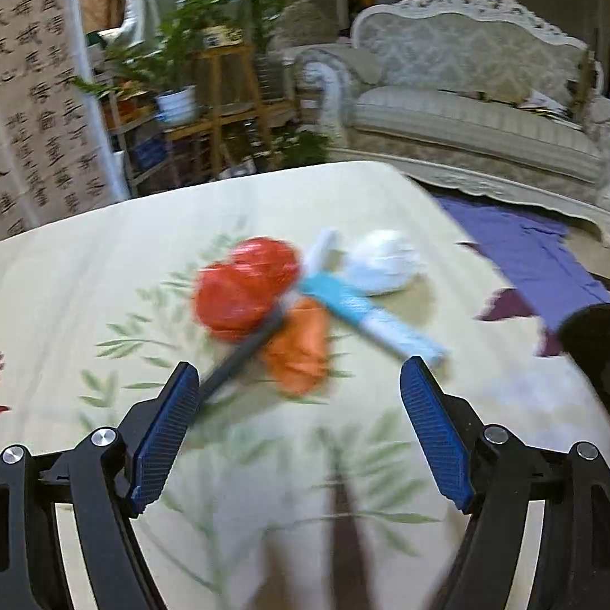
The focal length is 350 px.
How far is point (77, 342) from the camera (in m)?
0.199
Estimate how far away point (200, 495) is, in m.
0.127
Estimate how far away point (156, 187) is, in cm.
146.6
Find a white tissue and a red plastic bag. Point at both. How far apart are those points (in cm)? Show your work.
White tissue: at (383, 263), depth ≈ 19.3 cm
Red plastic bag: at (236, 293), depth ≈ 16.8 cm
Gap in the image plane ≈ 8.0 cm
Depth gap = 19.3 − 16.8 = 2.5 cm
Straight-line distance = √(gap in the image plane² + depth gap²) = √(8.0² + 2.5²) = 8.4 cm
